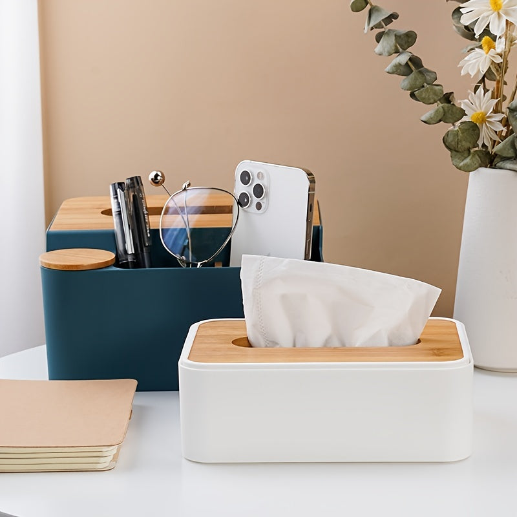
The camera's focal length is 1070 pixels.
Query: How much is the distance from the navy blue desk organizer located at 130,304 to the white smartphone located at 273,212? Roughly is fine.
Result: In the real scene, the navy blue desk organizer located at 130,304 and the white smartphone located at 273,212 are separated by 6 in, point to point.
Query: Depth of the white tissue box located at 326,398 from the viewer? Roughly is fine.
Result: The z-distance from the camera to the white tissue box located at 326,398 is 32 in.
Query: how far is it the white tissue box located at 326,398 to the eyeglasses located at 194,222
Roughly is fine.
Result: The distance separating the white tissue box located at 326,398 and the eyeglasses located at 194,222 is roughly 10 in.
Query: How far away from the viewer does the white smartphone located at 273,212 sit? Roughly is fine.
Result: Seen from the camera, the white smartphone located at 273,212 lies at a depth of 39 in.
